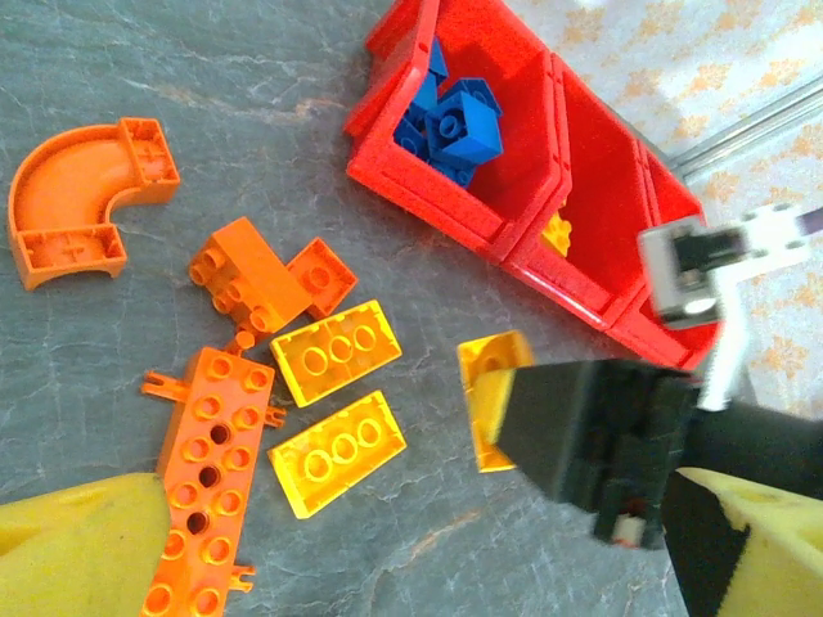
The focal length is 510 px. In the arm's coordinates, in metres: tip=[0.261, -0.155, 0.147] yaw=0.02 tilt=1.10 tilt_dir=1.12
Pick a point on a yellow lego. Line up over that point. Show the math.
Yellow lego: pixel (482, 356)
Where the gripper would land: (190, 529)
Offset right in the image ≈ 0.114 m
Offset up in the image ≈ 0.080 m
Image right, in the arm's axes = (cos(yaw), sin(yaw)) = (cos(0.02), sin(0.02)) = (1.000, 0.020)
Image up, in the arm's axes = (-sin(yaw), cos(yaw)) = (-0.020, 1.000)
Move = offset right · image right + offset up · image up = 0.114 · (1.000, 0.020) + 0.080 · (-0.020, 1.000) = (0.112, 0.082) m
New position = tip + move = (0.261, -0.155) + (0.112, 0.082) = (0.373, -0.073) m
Distance to move = √(0.112² + 0.082²) = 0.139 m
Lined up to begin with (within 0.02 m)? 0.139 ≥ 0.02, so no
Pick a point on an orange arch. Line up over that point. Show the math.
Orange arch: pixel (77, 193)
Where the gripper would land: (190, 529)
Offset right in the image ≈ -0.064 m
Offset up in the image ≈ 0.118 m
Image right, in the arm's axes = (cos(yaw), sin(yaw)) = (cos(0.02), sin(0.02)) = (1.000, 0.020)
Image up, in the arm's axes = (-sin(yaw), cos(yaw)) = (-0.020, 1.000)
Move = offset right · image right + offset up · image up = -0.064 · (1.000, 0.020) + 0.118 · (-0.020, 1.000) = (-0.066, 0.117) m
New position = tip + move = (0.261, -0.155) + (-0.066, 0.117) = (0.195, -0.038) m
Distance to move = √((-0.066)² + 0.117²) = 0.134 m
Lined up to begin with (within 0.02 m)? 0.134 ≥ 0.02, so no
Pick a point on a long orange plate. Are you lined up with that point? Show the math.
Long orange plate: pixel (207, 477)
Where the gripper would land: (190, 529)
Offset right in the image ≈ 0.004 m
Offset up in the image ≈ 0.018 m
Image right, in the arm's axes = (cos(yaw), sin(yaw)) = (cos(0.02), sin(0.02)) = (1.000, 0.020)
Image up, in the arm's axes = (-sin(yaw), cos(yaw)) = (-0.020, 1.000)
Move = offset right · image right + offset up · image up = 0.004 · (1.000, 0.020) + 0.018 · (-0.020, 1.000) = (0.004, 0.018) m
New position = tip + move = (0.261, -0.155) + (0.004, 0.018) = (0.265, -0.137) m
Distance to move = √(0.004² + 0.018²) = 0.018 m
Lined up (within 0.02 m)? 0.018 < 0.02, so yes
